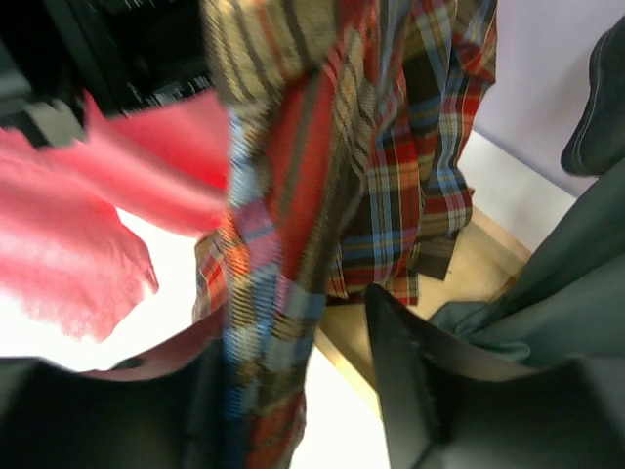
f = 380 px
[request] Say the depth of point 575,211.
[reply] 24.9 centimeters
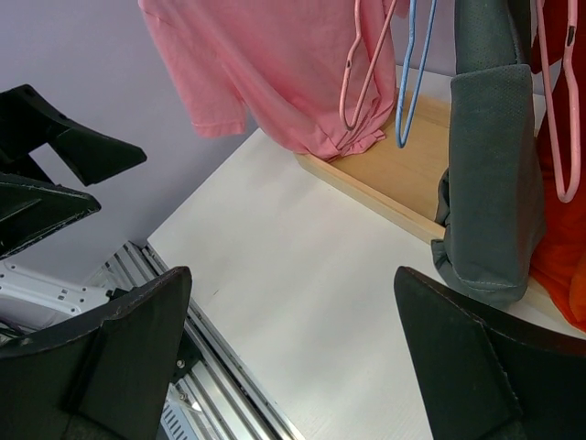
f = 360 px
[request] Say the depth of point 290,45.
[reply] 57.5 centimeters
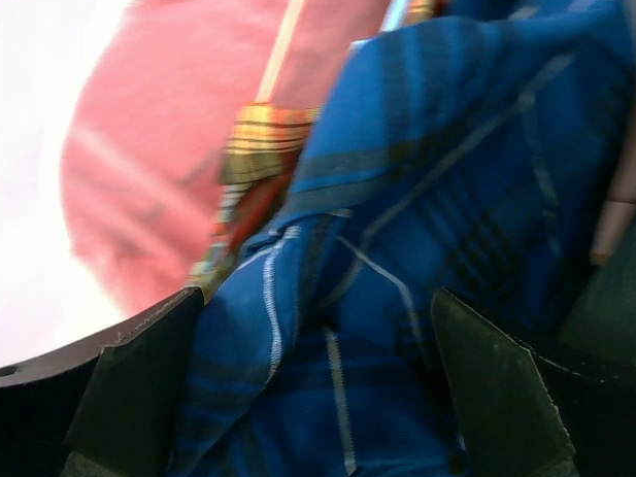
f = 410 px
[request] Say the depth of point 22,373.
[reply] 7.4 centimeters
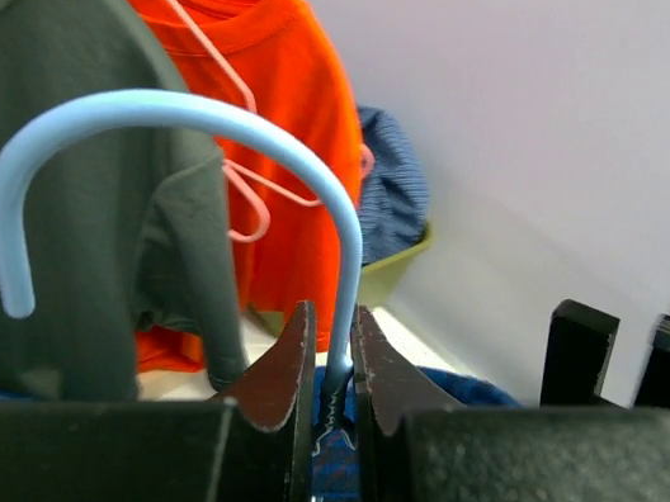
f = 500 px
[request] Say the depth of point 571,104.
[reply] 62.2 centimeters
